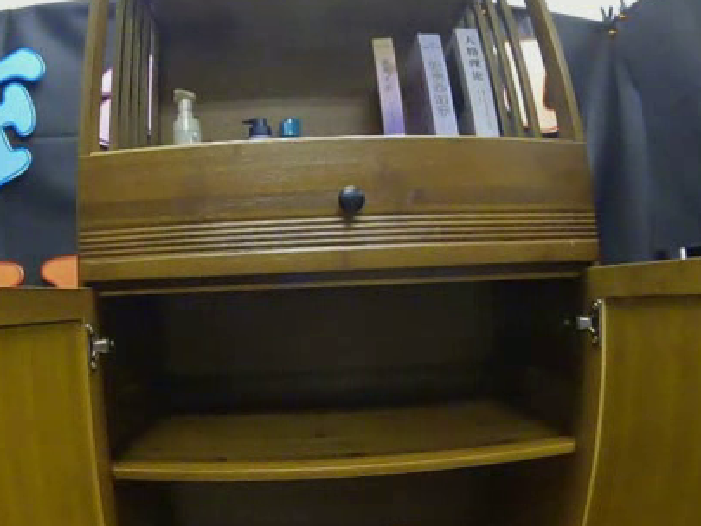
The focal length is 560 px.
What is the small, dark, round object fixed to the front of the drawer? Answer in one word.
Knob
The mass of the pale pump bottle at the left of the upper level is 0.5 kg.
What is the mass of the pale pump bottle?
0.5 kg
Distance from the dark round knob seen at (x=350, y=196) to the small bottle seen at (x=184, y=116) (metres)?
around 0.448 metres
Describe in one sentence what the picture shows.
A brown wooden cabinet has a few books and small containers on its upper level, a drawer in the middle, and an empty open compartment below.
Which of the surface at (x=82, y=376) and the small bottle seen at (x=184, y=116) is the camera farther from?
the small bottle seen at (x=184, y=116)
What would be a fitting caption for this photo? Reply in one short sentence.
A wooden cabinet stands with its lower doors wide open.
